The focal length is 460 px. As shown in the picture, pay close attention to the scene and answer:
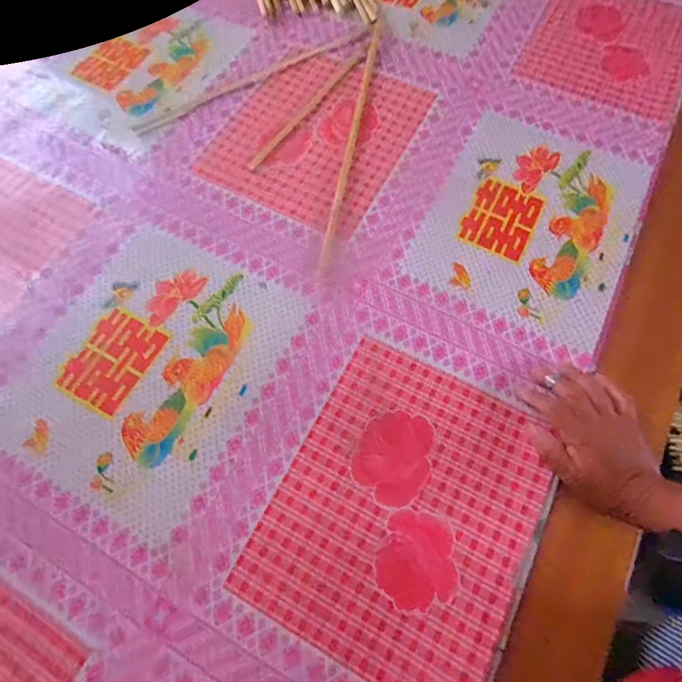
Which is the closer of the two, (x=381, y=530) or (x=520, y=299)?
(x=381, y=530)

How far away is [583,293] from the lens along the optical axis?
0.527 m

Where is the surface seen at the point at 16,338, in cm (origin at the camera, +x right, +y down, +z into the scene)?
(-35.9, -0.3, 50.3)

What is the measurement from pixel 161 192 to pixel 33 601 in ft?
1.503

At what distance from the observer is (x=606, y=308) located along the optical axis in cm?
51.4

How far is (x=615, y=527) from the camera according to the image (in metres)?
0.404

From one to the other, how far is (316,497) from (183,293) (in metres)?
0.275

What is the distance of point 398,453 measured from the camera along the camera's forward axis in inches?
17.92

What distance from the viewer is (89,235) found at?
1.828 ft

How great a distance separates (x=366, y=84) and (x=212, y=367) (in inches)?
18.40

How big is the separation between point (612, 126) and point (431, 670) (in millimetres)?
696

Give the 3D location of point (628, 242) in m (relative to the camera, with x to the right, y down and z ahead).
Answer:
(0.346, -0.119, 0.548)

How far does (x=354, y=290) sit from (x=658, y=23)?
704mm

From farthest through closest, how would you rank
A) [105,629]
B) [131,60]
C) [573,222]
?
[131,60], [573,222], [105,629]

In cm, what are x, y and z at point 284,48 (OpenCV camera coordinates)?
(-8.7, -44.5, 69.2)

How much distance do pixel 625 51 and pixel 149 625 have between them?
3.201 feet

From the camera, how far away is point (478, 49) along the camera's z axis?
697mm

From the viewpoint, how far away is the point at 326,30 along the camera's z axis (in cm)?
71.4

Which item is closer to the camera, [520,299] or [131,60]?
[520,299]

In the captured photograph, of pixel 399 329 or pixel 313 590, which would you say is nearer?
pixel 313 590

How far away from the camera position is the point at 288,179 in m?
0.591

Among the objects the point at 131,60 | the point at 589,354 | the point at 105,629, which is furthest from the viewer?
the point at 131,60

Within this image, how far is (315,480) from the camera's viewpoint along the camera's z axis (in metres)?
0.446
